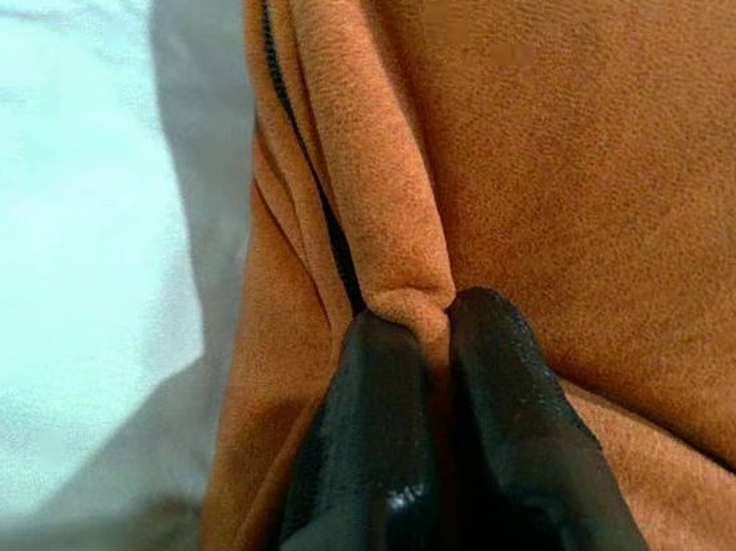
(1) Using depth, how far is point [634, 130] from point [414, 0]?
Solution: About 4 cm.
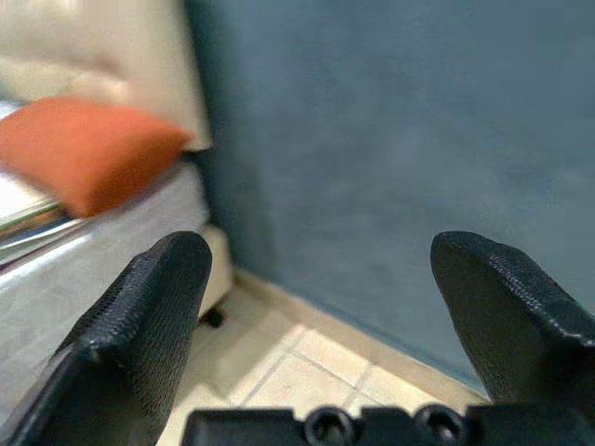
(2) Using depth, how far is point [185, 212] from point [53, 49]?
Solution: About 52 cm.
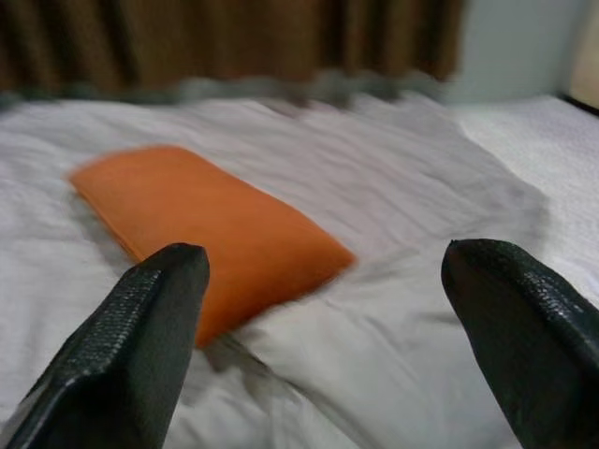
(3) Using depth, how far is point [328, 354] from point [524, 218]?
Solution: About 40 cm.
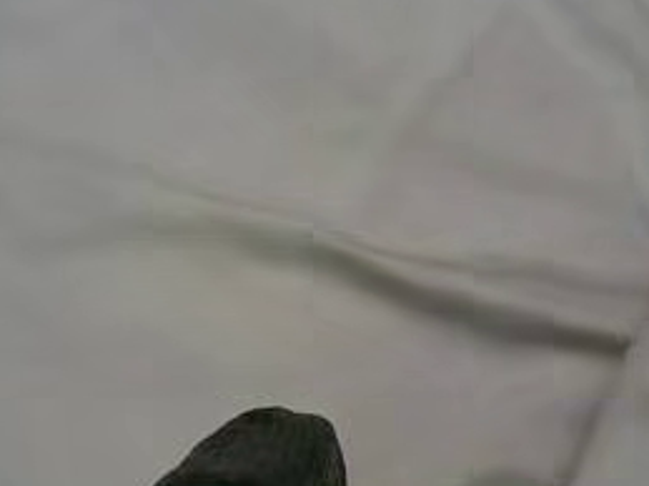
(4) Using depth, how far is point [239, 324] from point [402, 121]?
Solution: About 4 cm.
